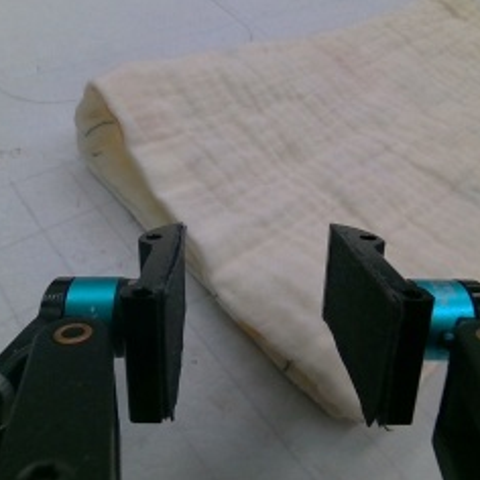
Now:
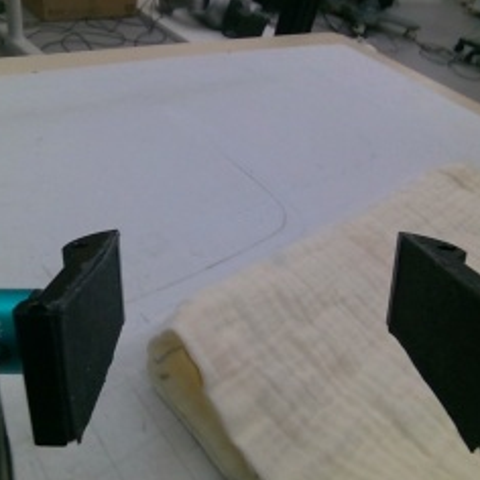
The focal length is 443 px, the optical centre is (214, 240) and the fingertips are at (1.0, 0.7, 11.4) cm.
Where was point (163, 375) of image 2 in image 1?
[96, 153]
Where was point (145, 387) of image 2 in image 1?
[78, 166]
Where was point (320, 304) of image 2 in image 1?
[272, 95]
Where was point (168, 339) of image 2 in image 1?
[95, 108]
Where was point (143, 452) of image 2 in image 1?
[75, 222]
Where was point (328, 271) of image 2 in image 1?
[286, 68]
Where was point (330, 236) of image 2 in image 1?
[294, 43]
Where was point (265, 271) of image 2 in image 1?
[211, 58]
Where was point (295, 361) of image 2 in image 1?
[238, 140]
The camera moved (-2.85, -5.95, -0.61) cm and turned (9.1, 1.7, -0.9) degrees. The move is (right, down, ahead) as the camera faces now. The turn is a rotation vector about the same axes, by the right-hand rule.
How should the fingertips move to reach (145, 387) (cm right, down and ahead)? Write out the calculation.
In image 1: (78, 166)
Lens distortion: small
Corrected for the turn = (78, 166) rotated by (-9.1, -1.7, 0.9) degrees = (66, 234)
Parallax in y = 234 - 387 = -153 px
Pixels from centre = 234 - 240 = -6 px
Depth = (focal length * move down - pixels from centre * move ahead) / parallax = (443 * (-5.95) - (-6) * (-0.61)) / (-153) = (-2635.85 - 3.66) / (-153) = -2639.51 / (-153) = 17.3 cm
Right of the camera = (x - centre x) * depth / focal length = (145 - 214) * 17.3 / 443 = -2.7 cm
Down from the camera = (y - centre y) * depth / focal length = (387 - 240) * 17.3 / 443 = 5.7 cm
Offset = (right, down, depth) - fingertips = (-2.7, 5.7, 17.3) - (1.0, 0.7, 11.4) = (-3.7, 5.0, 5.9) cm
Between the fingers? no
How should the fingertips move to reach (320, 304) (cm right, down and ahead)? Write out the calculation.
In image 1: (272, 95)
Lens distortion: small
Corrected for the turn = (272, 95) rotated by (-9.1, -1.7, 0.9) degrees = (258, 171)
Parallax in y = 171 - 304 = -133 px
Pixels from centre = 171 - 240 = -69 px
Depth = (focal length * move down - pixels from centre * move ahead) / parallax = (443 * (-5.95) - (-69) * (-0.61)) / (-133) = (-2635.85 - 42.09) / (-133) = -2677.94 / (-133) = 20.1 cm
Right of the camera = (x - centre x) * depth / focal length = (320 - 214) * 20.1 / 443 = 4.8 cm
Down from the camera = (y - centre y) * depth / focal length = (304 - 240) * 20.1 / 443 = 2.9 cm
Offset = (right, down, depth) - fingertips = (4.8, 2.9, 20.1) - (1.0, 0.7, 11.4) = (3.8, 2.2, 8.7) cm
Between the fingers? no
